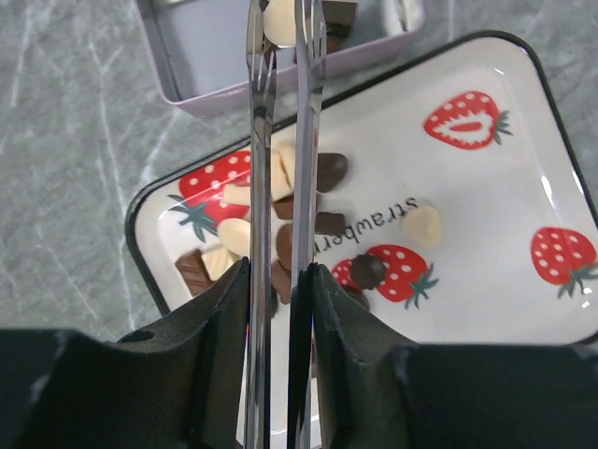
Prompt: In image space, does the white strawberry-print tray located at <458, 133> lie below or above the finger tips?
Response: Above

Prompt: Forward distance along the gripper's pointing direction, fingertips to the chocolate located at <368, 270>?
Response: Approx. 7.7cm

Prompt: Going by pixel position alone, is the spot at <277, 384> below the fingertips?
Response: Yes

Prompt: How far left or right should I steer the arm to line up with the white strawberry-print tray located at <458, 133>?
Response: Right by 13.4cm

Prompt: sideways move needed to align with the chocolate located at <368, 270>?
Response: Right by 6.1cm

